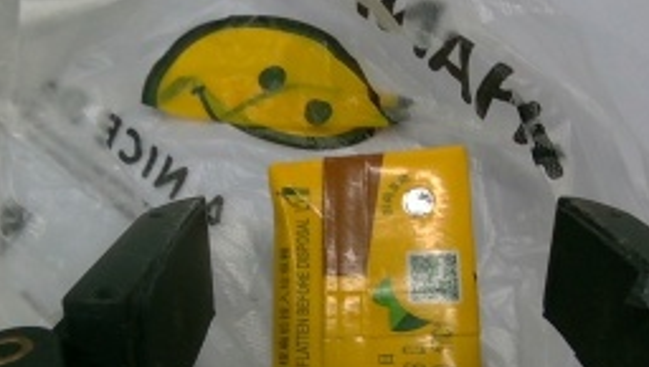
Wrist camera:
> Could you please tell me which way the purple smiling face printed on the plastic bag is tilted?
The smiling face on the bag is actually yellow with a dark green edge, not purple.
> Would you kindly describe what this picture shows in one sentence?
A small yellow carton with a brown stripe sits between two black gripper jaws, in front of a translucent plastic bag printed with a smiling yellow face and black lettering.
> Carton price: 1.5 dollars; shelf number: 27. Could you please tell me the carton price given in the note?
1.5 dollars
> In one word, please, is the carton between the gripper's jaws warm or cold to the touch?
Unknown
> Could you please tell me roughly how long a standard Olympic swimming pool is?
A standard Olympic swimming pool is 50 metres long.
> distance pixel column 191, row 34 and the small yellow drink carton at column 379, row 342
Use metres.
about 0.192 m
